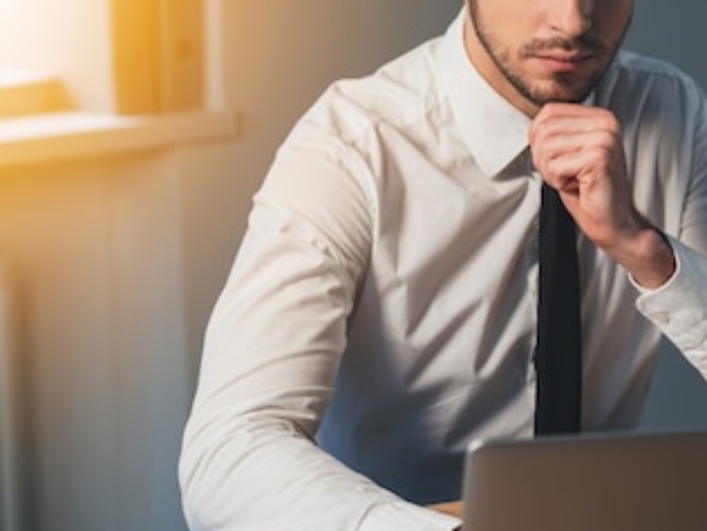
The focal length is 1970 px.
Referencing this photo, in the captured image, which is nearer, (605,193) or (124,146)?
(605,193)

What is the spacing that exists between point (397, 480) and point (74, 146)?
995 mm

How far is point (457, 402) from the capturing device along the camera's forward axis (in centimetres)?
218

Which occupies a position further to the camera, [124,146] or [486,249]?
[124,146]

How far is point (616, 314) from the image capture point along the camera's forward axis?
87.9 inches

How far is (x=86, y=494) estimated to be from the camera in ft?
10.8

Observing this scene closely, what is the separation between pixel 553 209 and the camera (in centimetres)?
209

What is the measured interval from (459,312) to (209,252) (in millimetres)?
1063

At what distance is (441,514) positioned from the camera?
5.60 feet

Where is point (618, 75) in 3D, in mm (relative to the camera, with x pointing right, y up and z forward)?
(310, 223, 2293)

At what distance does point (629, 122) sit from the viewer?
228 centimetres

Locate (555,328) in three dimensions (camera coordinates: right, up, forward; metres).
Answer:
(0.22, -0.07, 2.10)

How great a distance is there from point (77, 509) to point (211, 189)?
586 mm

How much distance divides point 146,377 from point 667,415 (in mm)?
1134

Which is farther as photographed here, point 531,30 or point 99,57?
point 99,57

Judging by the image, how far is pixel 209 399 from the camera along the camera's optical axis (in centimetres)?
189

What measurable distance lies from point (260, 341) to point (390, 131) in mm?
342

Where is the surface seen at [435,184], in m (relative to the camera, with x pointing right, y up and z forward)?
(0.09, 0.09, 2.15)

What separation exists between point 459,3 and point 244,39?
45 cm

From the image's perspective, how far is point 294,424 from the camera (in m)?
1.87

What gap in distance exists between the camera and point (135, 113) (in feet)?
10.0
